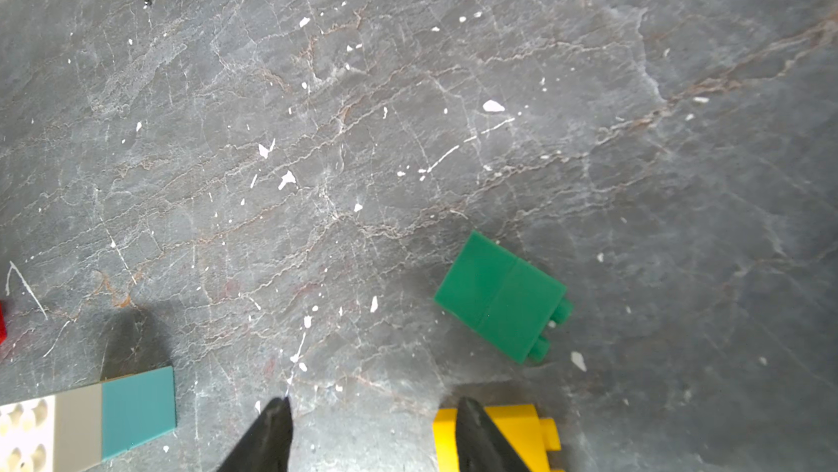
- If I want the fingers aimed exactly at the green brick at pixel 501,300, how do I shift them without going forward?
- 4.6 cm to the right, then 0.6 cm up
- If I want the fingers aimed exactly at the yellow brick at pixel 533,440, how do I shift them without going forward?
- 5.4 cm to the right, then 2.8 cm down
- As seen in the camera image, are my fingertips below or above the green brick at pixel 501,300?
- Below
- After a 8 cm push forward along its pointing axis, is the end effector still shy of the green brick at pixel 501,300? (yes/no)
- No
